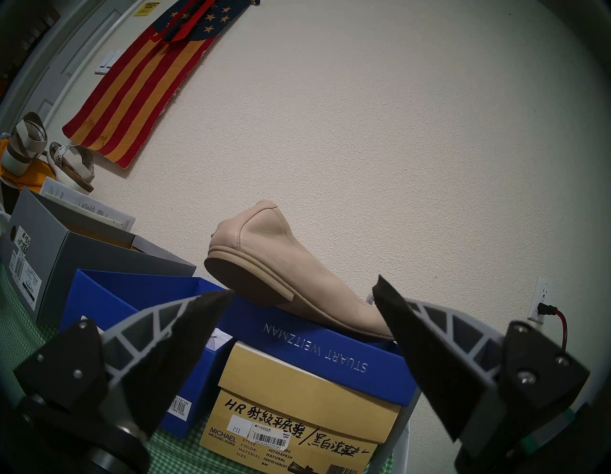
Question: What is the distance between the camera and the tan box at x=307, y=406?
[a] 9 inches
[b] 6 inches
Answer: b

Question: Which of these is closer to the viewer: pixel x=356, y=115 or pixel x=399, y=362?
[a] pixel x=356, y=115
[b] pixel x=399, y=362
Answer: b

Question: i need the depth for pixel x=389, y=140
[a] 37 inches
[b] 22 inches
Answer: b

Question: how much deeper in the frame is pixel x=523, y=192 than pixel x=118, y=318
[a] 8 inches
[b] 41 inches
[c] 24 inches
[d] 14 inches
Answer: d

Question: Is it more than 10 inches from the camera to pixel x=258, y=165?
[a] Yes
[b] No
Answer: a

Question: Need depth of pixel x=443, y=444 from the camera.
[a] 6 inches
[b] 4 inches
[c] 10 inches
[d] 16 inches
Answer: d

